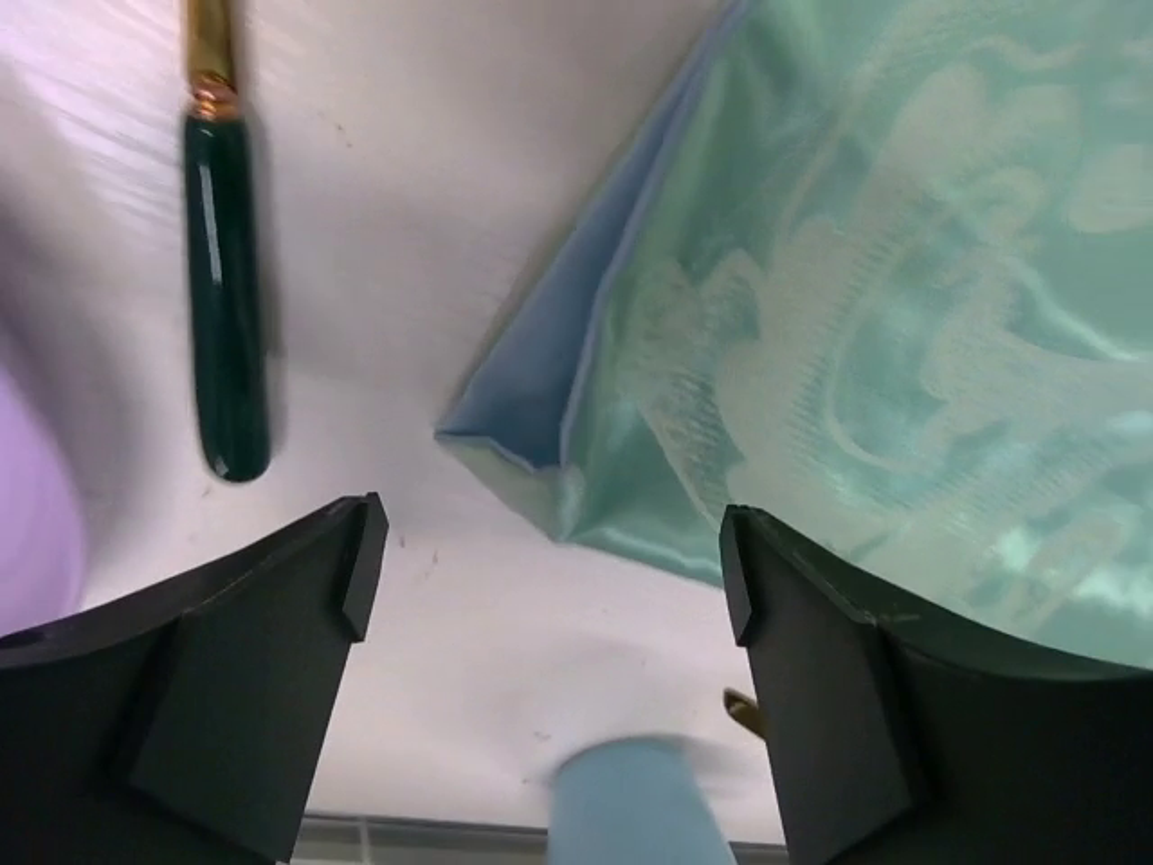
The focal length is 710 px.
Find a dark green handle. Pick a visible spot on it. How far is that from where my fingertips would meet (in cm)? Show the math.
Where the fingertips would meet: pixel (547, 518), depth ≈ 14.9 cm
Dark green handle: pixel (218, 179), depth ≈ 12.1 cm
Forward = object depth − fingertip depth = 12.1 − 14.9 = -2.8 cm
Right of the fingertips ≈ -5.6 cm
Down from the fingertips ≈ -6.1 cm
Distance = √(forward² + right² + down²) = √((-2.8)² + (-5.6)² + (-6.1)²) = 8.7 cm
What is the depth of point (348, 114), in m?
0.123
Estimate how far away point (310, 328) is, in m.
0.149
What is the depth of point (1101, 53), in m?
0.134
